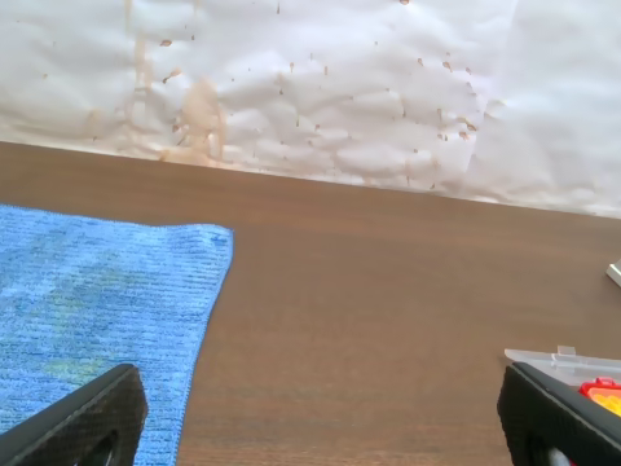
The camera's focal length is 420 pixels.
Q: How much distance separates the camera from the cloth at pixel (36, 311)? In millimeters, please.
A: 322
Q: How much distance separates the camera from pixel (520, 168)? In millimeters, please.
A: 624
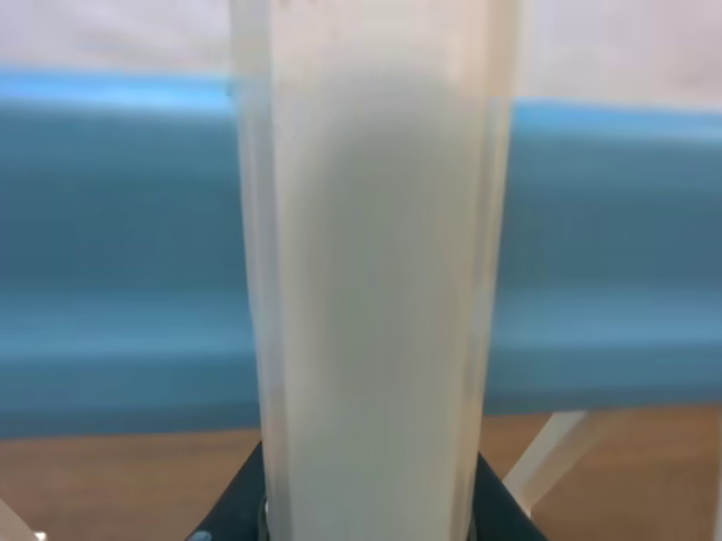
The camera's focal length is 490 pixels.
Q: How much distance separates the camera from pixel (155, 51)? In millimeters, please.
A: 331
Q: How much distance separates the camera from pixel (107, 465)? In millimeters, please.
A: 87
